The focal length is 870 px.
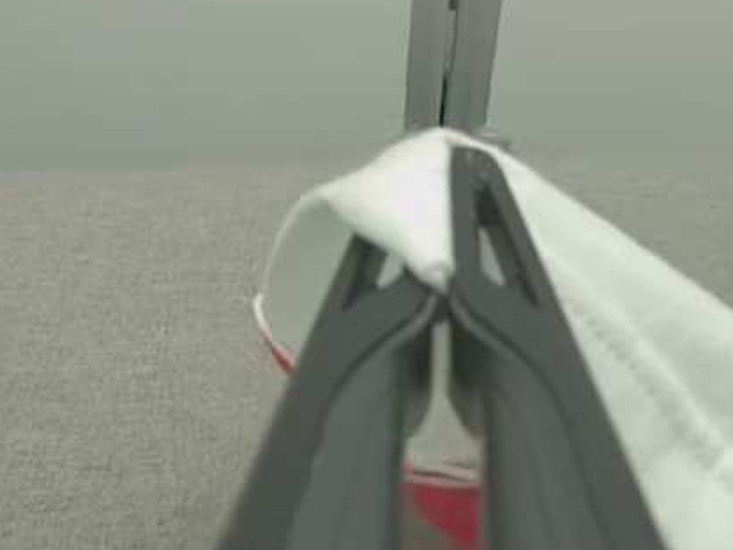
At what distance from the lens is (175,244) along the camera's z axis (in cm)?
37.7

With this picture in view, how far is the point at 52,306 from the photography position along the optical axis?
0.341 m

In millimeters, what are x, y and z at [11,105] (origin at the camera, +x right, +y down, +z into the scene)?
(-289, -139, 701)

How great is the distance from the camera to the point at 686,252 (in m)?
0.380

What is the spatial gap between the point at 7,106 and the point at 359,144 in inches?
11.53

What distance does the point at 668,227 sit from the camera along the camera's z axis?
15.76 inches

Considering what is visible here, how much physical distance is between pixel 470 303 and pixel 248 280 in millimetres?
282

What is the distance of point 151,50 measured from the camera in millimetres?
687

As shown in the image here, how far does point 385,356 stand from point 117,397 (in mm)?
244

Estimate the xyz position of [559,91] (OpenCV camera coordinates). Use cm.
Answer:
(17.7, -16.8, 76.5)

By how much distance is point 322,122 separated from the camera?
2.449 feet

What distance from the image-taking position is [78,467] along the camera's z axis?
0.279m

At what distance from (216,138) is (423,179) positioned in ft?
2.203

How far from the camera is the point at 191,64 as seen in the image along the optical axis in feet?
2.287

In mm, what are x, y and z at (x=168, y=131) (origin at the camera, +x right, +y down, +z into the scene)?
(-168, -123, 732)

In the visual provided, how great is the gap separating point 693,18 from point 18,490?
676 mm

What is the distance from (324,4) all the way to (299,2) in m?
0.020

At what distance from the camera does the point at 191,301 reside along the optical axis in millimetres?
346
